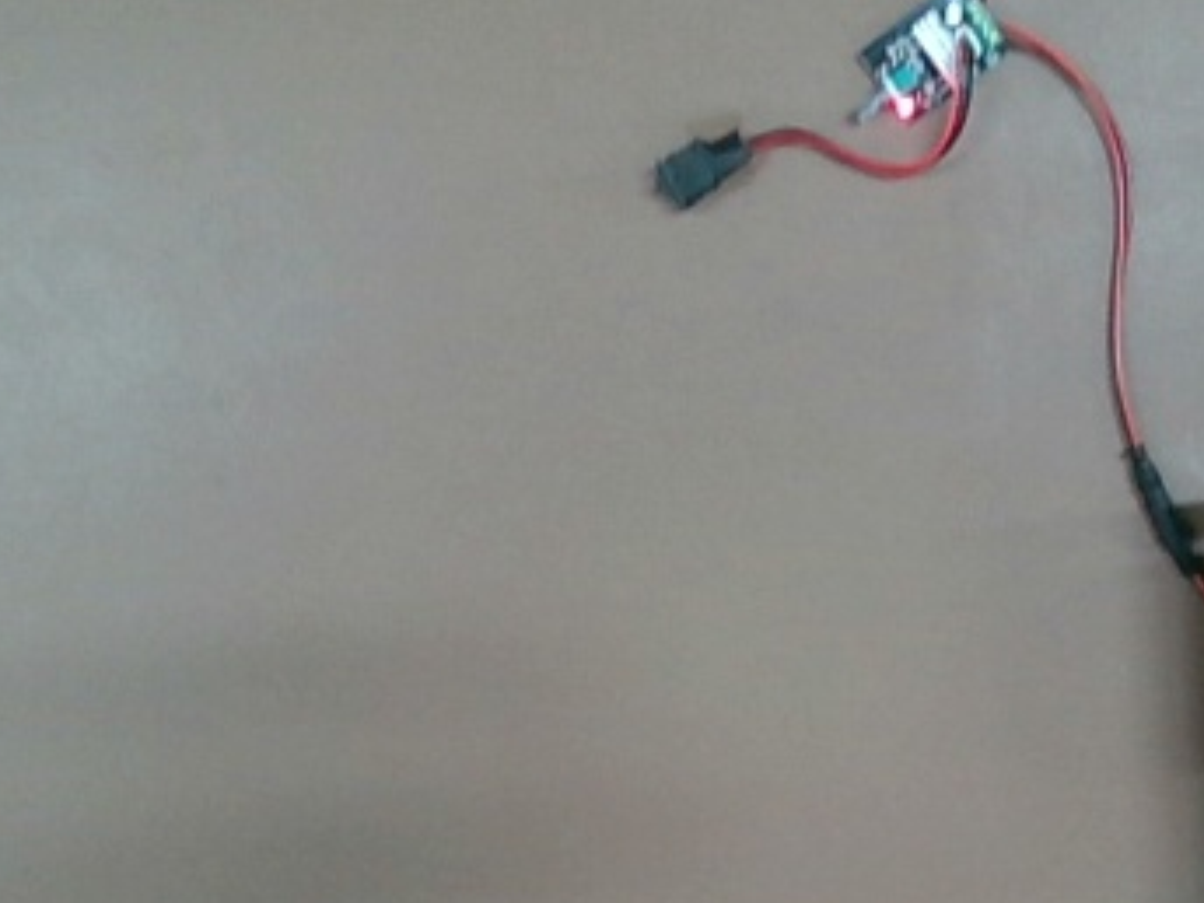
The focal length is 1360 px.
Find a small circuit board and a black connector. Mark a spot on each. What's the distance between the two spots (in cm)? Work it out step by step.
Small circuit board: pixel (950, 40), depth ~ 53.3 cm
Black connector: pixel (694, 169), depth ~ 54.1 cm
Difference in the image plane ~ 11.2 cm
Depth difference = 54.1 - 53.3 = 0.8 cm
Distance = sqrt(difference in the image plane**2 + depth difference**2) = sqrt(11.2**2 + 0.8**2) = 11.2 cm
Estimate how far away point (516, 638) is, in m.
0.583
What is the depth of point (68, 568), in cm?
58.4
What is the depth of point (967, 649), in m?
0.578
